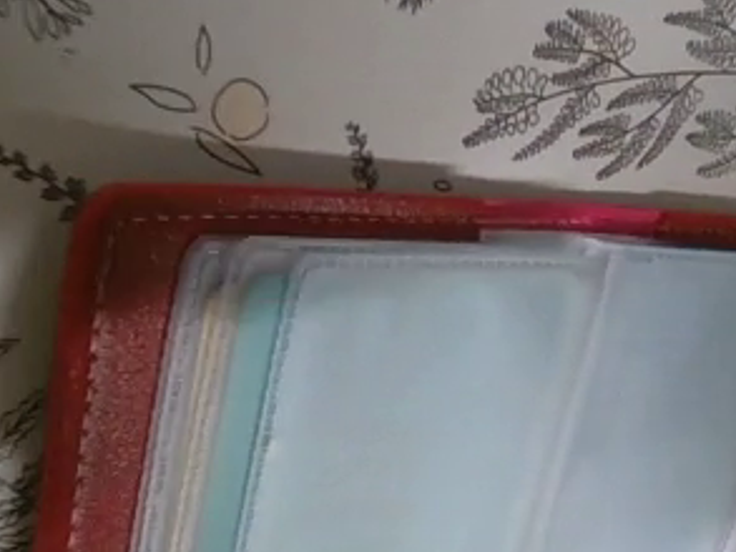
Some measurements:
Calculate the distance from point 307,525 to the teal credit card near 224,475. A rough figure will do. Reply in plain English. approx 16 millimetres
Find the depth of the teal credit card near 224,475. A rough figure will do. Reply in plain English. Its depth is about 119 millimetres.
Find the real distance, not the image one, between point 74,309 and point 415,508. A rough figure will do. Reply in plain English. Just about 59 millimetres.
